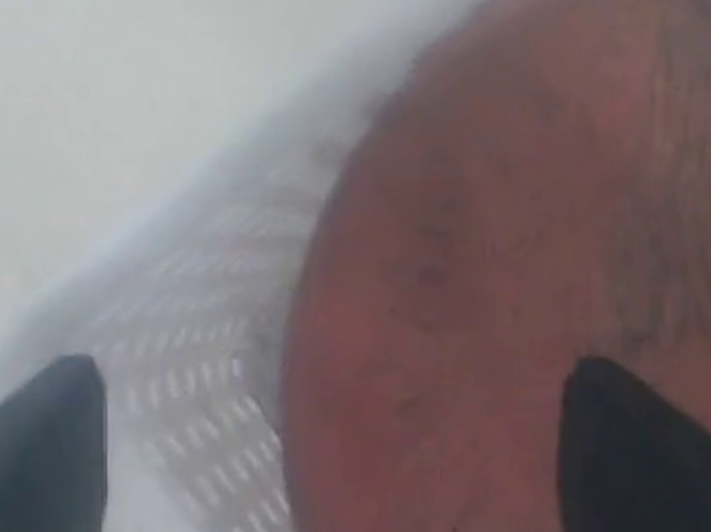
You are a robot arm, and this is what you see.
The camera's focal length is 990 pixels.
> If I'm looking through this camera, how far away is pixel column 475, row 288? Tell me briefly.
About 147 mm from the camera.
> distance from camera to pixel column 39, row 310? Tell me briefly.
Estimated at 226 mm.
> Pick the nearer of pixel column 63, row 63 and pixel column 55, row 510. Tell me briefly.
Closer: pixel column 55, row 510
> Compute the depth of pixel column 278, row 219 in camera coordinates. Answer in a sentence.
It's roughly 217 mm from the lens.
